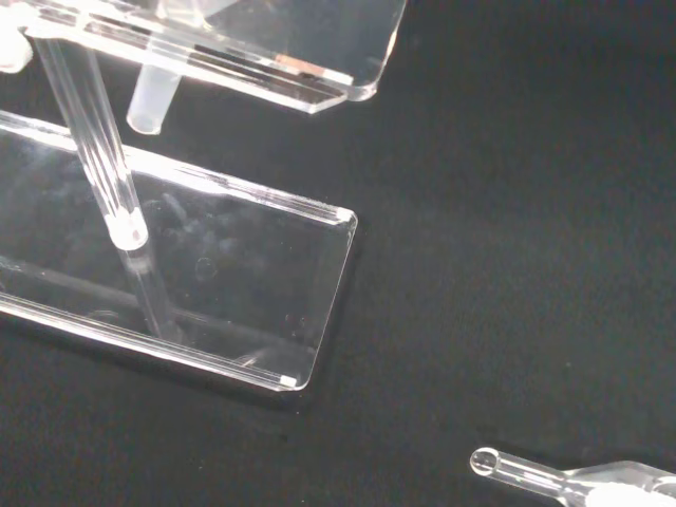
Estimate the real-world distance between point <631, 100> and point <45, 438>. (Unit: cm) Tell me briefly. 35.2 centimeters
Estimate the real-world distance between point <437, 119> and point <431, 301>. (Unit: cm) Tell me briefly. 11.3 centimeters
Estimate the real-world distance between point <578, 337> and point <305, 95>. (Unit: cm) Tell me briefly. 21.9 centimeters
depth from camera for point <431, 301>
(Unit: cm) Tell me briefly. Looks like 30.3 centimeters.
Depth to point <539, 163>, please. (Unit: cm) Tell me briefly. Depth: 35.1 centimeters.
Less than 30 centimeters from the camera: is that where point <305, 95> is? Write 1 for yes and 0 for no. 1
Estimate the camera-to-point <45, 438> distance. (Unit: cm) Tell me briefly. Looks like 25.7 centimeters.
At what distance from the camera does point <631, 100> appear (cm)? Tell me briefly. It's roughly 38.1 centimeters from the lens.
